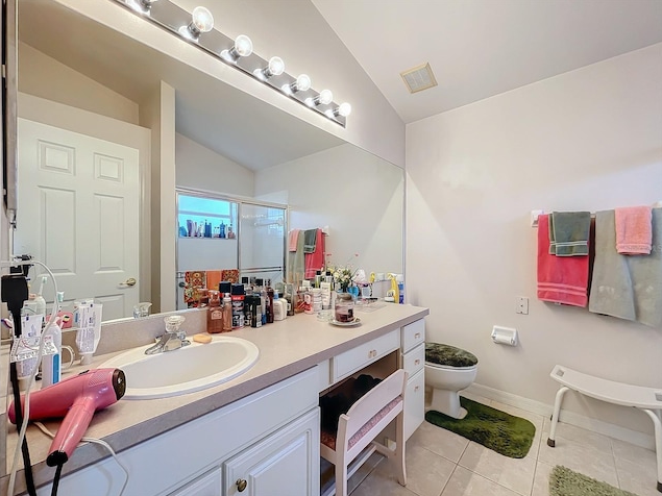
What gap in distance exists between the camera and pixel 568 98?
1.92m

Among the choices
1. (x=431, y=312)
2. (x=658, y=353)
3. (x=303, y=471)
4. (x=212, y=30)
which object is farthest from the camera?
(x=431, y=312)

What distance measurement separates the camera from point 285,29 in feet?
5.30

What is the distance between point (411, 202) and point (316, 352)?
1.91 metres

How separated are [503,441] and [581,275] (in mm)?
1114

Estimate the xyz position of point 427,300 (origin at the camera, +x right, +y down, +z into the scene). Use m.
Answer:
(0.84, 0.46, 2.53)

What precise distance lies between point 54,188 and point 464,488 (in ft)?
7.02

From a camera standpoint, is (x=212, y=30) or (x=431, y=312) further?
(x=431, y=312)

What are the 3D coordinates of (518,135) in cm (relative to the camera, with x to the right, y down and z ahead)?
(135, -80, 210)

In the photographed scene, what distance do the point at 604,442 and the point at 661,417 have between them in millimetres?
325

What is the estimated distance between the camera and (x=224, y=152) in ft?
4.63

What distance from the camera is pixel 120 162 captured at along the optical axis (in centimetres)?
108

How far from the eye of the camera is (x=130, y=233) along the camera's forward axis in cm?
111

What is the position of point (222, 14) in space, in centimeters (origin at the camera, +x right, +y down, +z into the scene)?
(-49, -107, 133)

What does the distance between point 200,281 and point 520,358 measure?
221 centimetres

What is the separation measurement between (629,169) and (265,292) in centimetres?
222

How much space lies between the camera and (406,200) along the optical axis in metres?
2.66

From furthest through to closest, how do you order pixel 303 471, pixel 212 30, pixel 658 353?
1. pixel 658 353
2. pixel 212 30
3. pixel 303 471

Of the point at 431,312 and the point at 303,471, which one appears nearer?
the point at 303,471

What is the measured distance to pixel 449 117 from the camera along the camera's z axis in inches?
94.7

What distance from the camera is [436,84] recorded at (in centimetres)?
217

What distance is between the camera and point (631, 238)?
64.1 inches

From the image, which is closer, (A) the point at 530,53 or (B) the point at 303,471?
(B) the point at 303,471
